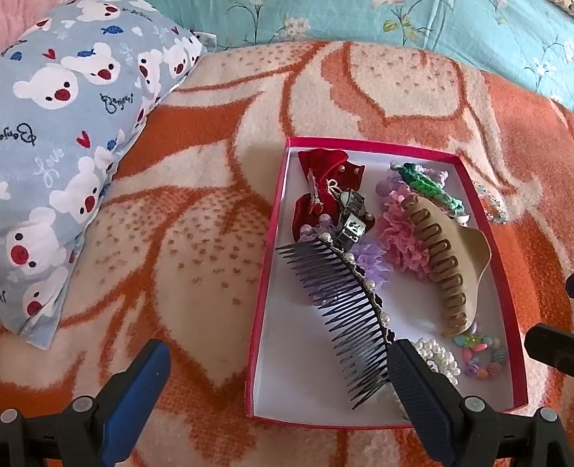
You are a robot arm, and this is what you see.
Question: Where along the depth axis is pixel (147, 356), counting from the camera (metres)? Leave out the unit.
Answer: 0.089

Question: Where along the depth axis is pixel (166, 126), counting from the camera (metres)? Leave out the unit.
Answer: 0.389

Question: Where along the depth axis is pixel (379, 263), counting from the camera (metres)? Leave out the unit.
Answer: 0.230

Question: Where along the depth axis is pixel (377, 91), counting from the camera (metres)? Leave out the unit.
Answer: 0.409

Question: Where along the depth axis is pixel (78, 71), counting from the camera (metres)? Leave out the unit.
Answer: 0.234

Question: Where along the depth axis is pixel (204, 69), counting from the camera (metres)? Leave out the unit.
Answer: 0.452

